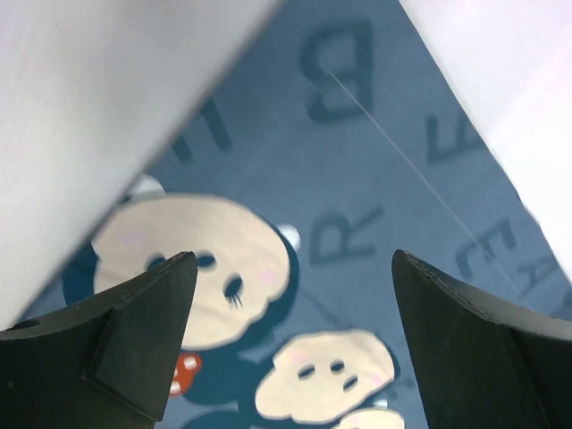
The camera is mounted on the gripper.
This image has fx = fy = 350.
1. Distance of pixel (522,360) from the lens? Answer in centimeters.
6.4 cm
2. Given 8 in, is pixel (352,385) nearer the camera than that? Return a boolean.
false
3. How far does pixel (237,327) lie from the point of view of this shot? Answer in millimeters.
277 mm
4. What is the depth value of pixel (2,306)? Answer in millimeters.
216 mm
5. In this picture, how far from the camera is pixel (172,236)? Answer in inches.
8.8 in
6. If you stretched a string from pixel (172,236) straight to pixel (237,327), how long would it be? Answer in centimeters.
9.8 cm
